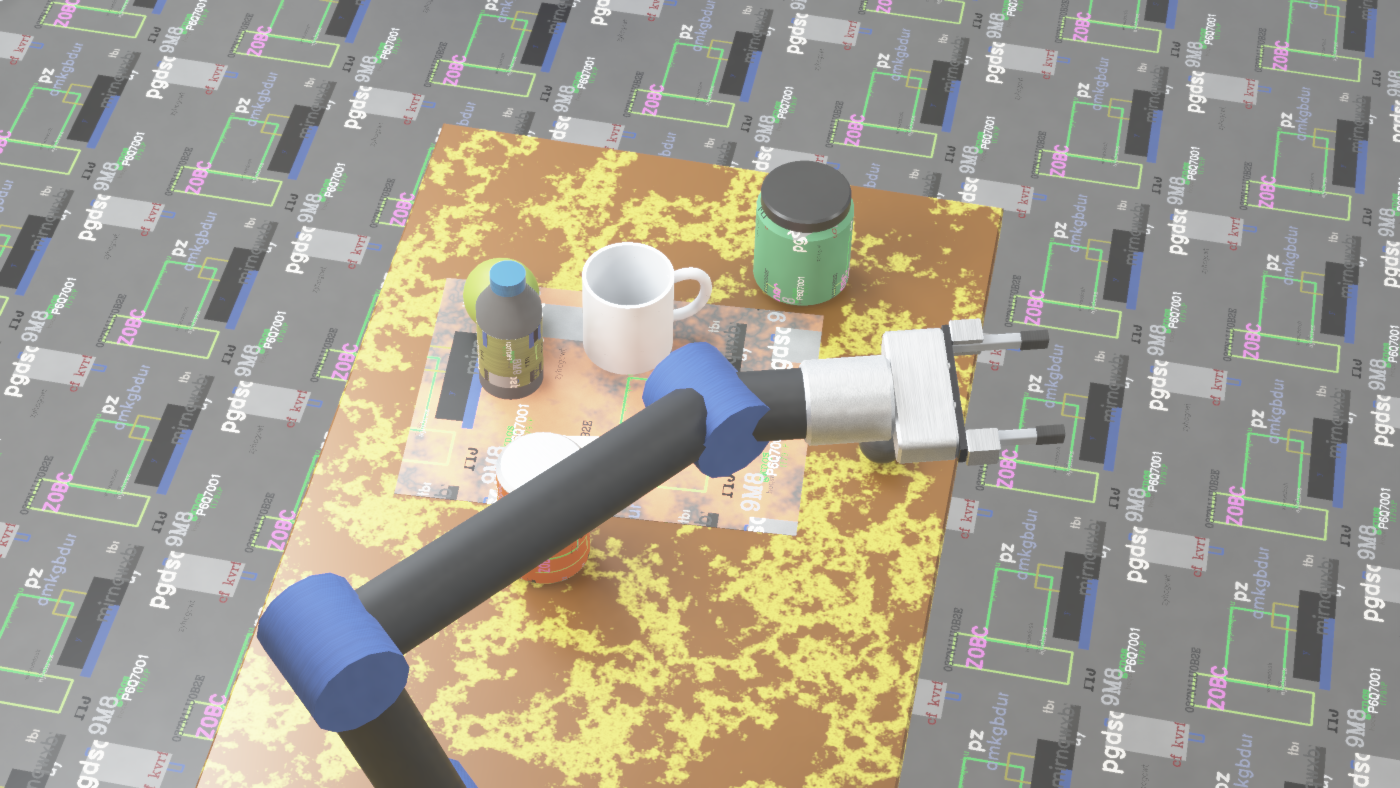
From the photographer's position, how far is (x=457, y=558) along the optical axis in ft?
6.537

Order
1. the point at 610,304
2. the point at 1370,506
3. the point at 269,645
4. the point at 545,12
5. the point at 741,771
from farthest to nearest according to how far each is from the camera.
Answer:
the point at 545,12 > the point at 1370,506 > the point at 610,304 > the point at 741,771 > the point at 269,645

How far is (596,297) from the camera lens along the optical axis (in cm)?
253.4

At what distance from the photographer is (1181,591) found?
355.9 centimetres

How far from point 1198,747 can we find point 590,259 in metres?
1.190

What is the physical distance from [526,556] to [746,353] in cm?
61.0

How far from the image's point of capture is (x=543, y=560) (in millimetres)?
2062

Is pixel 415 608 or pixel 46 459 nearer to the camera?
pixel 415 608

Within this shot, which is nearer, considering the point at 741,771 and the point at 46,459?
the point at 741,771

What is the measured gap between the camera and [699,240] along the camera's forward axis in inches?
106.28

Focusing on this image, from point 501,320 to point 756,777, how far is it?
45.3 centimetres

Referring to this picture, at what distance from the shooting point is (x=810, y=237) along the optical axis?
2.581 meters

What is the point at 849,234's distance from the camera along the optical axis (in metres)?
2.610

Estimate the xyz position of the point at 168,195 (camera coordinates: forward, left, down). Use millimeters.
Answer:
(3969, 702, -262)

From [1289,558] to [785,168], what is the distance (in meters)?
1.234

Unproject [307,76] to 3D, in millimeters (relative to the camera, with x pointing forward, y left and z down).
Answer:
(4131, 540, -437)

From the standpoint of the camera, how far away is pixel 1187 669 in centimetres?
348.2
